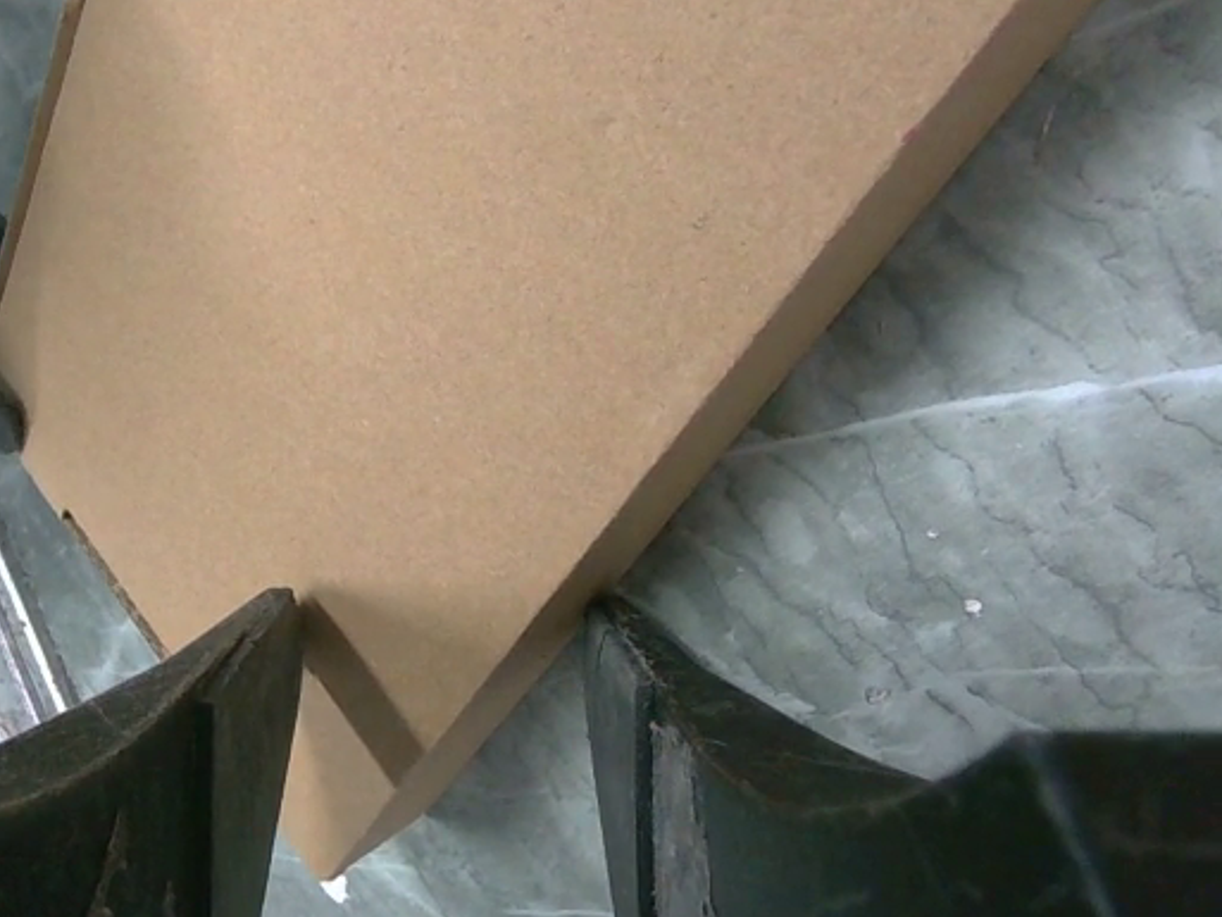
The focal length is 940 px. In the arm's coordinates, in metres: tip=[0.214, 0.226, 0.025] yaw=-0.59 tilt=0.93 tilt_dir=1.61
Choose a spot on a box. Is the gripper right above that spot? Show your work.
Box: at (422, 246)
Where the gripper would land: (460, 601)
Offset right in the picture ≈ 0.008 m (measured parallel to the ground, though from here the point appears left of the landing spot)
Offset up in the picture ≈ 0.053 m
Picture right, in the arm's axes = (cos(yaw), sin(yaw)) = (cos(-0.59), sin(-0.59)) = (0.831, -0.556)
Picture up, in the arm's axes = (-sin(yaw), cos(yaw)) = (0.556, 0.831)
Move = offset right × picture right + offset up × picture up = 0.008 × (0.831, -0.556) + 0.053 × (0.556, 0.831) = (0.036, 0.040) m
Goal = tip + move = (0.214, 0.226) + (0.036, 0.040) = (0.250, 0.266) m
Length of the move = √(0.036² + 0.040²) = 0.054 m
Lined up (within 0.02 m)? 0.054 ≥ 0.02, so no
